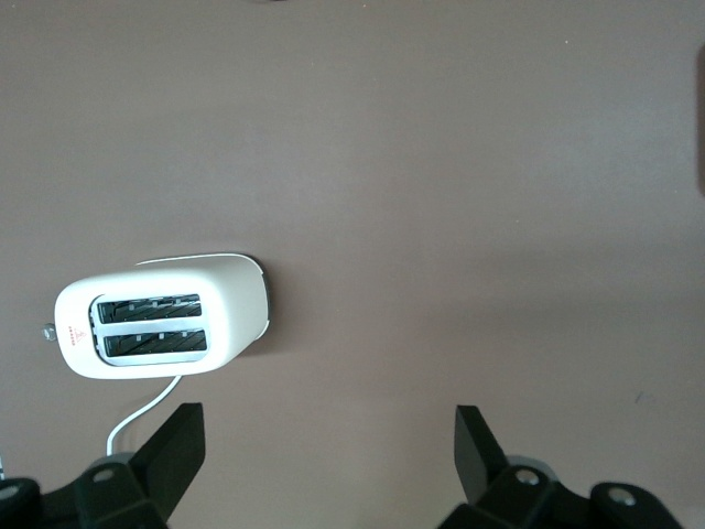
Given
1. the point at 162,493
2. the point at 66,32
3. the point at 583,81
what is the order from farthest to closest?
the point at 66,32, the point at 583,81, the point at 162,493

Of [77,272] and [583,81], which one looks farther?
[77,272]

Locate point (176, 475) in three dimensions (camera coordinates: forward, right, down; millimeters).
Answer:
(131, -55, 64)

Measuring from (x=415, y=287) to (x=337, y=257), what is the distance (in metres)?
0.122

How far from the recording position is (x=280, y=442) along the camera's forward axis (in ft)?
2.218

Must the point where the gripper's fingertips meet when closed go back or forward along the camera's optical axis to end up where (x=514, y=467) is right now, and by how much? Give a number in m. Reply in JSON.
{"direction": "back", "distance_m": 0.049}

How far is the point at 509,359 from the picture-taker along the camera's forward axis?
0.627 m

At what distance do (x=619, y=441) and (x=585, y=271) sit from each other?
0.263 m

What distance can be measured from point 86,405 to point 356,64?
26.84 inches

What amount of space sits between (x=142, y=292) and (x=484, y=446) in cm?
48.3

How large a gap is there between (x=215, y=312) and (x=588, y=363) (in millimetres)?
524

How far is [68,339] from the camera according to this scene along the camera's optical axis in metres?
0.510

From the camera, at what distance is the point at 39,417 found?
27.76 inches

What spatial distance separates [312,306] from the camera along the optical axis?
0.642 m

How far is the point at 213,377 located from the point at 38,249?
342mm

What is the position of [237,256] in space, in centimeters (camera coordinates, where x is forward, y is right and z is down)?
(63.3, -17.6, -1.9)

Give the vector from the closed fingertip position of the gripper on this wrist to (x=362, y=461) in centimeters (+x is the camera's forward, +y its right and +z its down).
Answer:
(50.4, 2.1, 23.9)

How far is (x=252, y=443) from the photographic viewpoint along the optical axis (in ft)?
2.232

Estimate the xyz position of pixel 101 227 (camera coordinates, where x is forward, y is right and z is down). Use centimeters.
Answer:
(65.3, -39.2, -6.4)

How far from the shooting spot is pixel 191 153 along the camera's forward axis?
62.6 centimetres

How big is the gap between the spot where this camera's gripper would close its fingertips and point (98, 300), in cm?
45.5

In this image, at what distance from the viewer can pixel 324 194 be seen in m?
0.618

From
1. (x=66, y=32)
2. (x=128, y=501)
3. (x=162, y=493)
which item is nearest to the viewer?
(x=128, y=501)

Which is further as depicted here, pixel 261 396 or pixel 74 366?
pixel 261 396

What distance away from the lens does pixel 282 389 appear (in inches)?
26.15

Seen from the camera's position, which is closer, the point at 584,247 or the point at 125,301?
the point at 125,301

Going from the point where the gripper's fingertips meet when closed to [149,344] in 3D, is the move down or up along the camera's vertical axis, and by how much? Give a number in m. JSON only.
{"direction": "down", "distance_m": 0.036}
